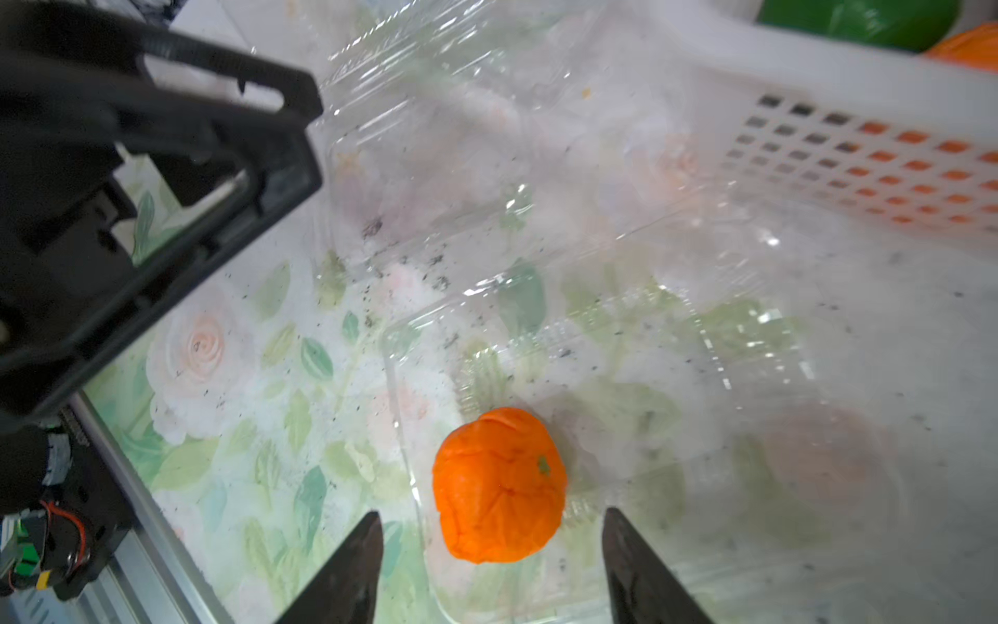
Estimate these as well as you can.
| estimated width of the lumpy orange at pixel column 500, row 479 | 6 centimeters. |
